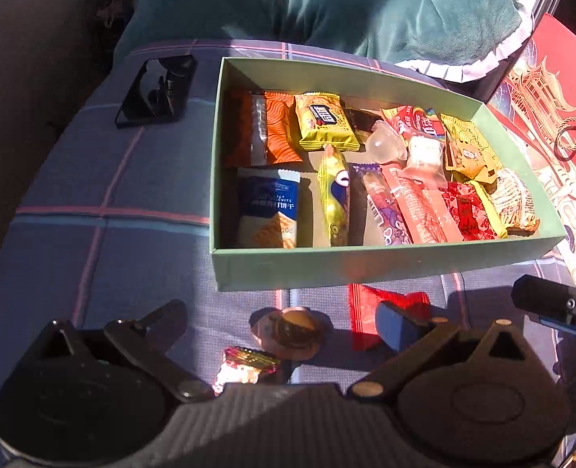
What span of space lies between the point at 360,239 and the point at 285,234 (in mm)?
68

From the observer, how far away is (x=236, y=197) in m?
0.234

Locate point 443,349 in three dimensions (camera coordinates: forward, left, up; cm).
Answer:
(7.6, -4.7, -3.5)

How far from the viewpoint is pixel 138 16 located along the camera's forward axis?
39.6 cm

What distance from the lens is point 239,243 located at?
8.19 inches

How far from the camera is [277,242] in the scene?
0.212 metres

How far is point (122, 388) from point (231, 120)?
0.869 feet

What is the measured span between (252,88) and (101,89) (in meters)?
0.223

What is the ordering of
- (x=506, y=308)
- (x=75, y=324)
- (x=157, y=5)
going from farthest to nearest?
(x=157, y=5) → (x=506, y=308) → (x=75, y=324)

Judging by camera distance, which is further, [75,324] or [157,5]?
[157,5]

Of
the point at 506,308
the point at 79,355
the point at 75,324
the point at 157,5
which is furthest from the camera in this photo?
the point at 157,5

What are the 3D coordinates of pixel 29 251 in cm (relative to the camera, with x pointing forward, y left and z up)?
(18.7, 22.8, -1.6)

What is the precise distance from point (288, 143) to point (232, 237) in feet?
0.350

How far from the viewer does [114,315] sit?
0.179 m

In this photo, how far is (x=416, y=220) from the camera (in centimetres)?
24.7

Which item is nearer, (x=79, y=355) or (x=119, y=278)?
(x=79, y=355)

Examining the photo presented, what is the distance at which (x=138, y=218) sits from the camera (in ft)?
0.724

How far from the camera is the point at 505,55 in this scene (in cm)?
34.5

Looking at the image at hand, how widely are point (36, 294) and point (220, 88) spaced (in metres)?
0.239

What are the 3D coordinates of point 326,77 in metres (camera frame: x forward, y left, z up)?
(0.311, -0.046, 0.182)

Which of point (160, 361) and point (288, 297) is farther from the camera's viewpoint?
point (288, 297)

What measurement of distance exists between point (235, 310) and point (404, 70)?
501 millimetres

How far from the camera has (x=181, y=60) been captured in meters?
0.353
